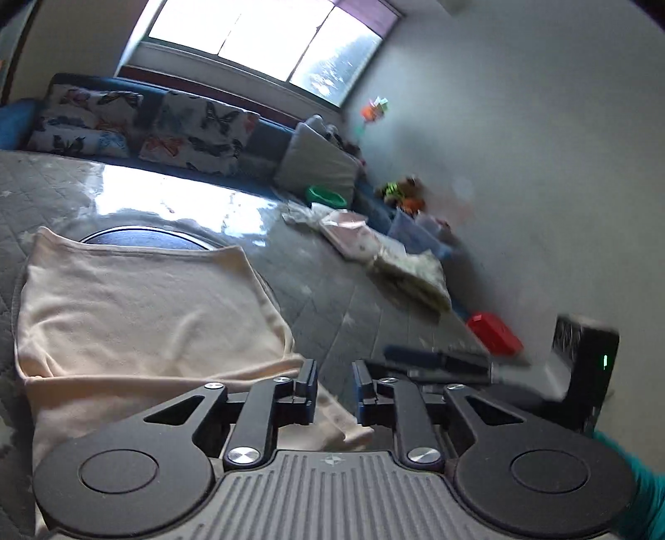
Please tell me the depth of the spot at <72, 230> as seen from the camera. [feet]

Depth: 0.9 feet.

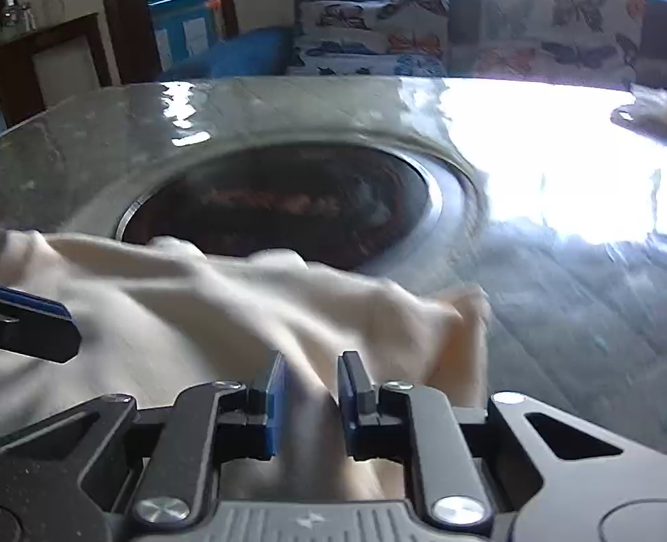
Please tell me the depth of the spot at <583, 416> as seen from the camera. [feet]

Depth: 0.6 feet.

